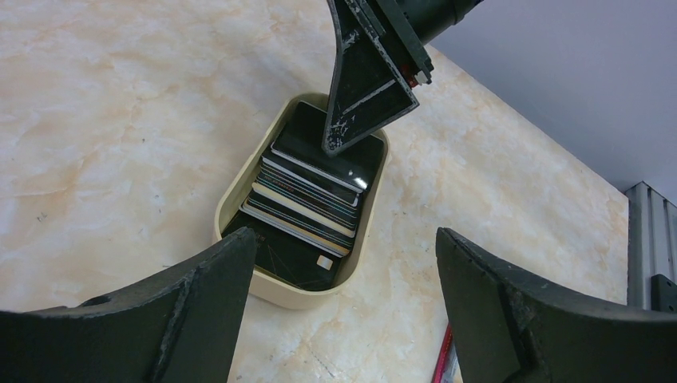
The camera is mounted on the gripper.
As seen in the photo, from the gripper the oval tan tray at 269,289 is off to the left.
For the card at 290,259 to line up with the gripper, a person would need to move it in this view to the right.
